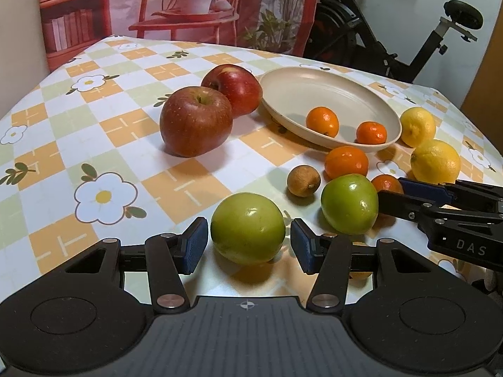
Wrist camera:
Question: What does the red apple near (195, 119) measure across? In mm, please. Tell me briefly.
Answer: roughly 65 millimeters

Question: Let's figure out how wide the green apple near (248, 229) is. In mm, please. Tell me briefly.
Answer: 43 millimeters, roughly.

Question: How far is the exercise bike near (340, 21) from me, looking through this camera? In mm, please. Tell me briefly.
Answer: Estimated at 1211 millimeters.

Question: The green apple near (248, 229) and the red apple near (195, 119): which one is nearer to the camera? Answer in a sentence.
Answer: The green apple is closest.

